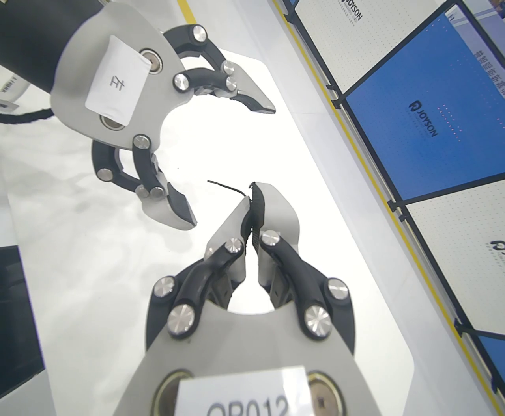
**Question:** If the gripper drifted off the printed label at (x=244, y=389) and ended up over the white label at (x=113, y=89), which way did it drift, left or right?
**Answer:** left

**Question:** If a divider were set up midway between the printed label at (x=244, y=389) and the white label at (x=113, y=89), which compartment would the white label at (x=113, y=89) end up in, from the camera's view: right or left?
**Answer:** left

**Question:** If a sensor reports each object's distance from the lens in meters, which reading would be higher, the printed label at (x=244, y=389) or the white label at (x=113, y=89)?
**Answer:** the white label

